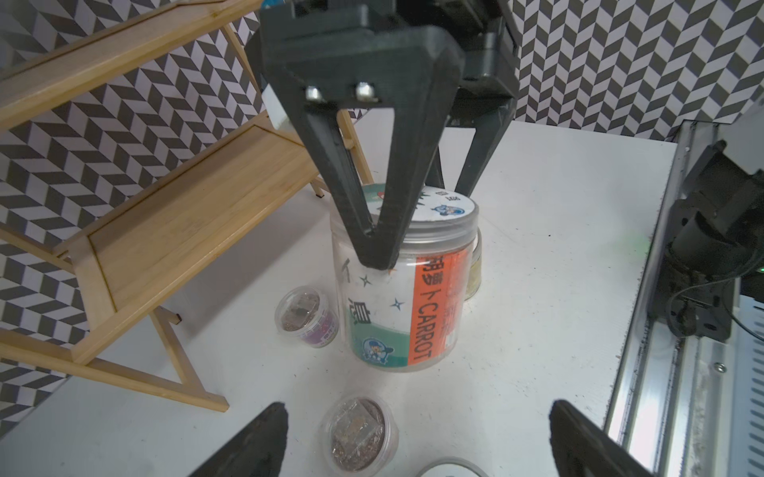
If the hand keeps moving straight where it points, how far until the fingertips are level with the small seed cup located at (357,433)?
92 mm
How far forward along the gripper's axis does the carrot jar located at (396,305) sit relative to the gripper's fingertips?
41 mm
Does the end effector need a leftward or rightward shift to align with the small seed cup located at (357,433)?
left
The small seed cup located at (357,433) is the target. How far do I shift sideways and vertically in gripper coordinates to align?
left by 44 mm / down by 168 mm
